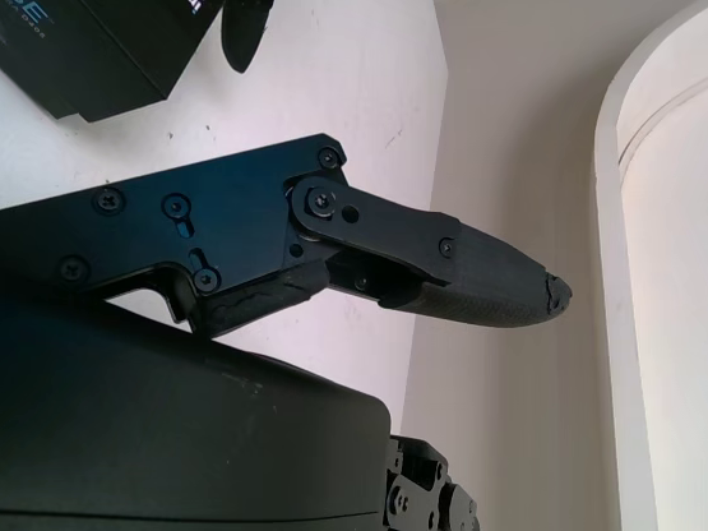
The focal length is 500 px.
The scene depth at point [213, 248] is 7.8 centimeters.
The estimated depth of point [128, 273] from the camera is 7.2 centimeters.
Between the box seen at [52, 32] and point [490, 446], the one that comes first in depth is the box seen at [52, 32].
From the camera, point [643, 160] is more distant than point [189, 246] by 69.7 centimeters.
Point [666, 54] is at a depth of 72.3 centimeters.
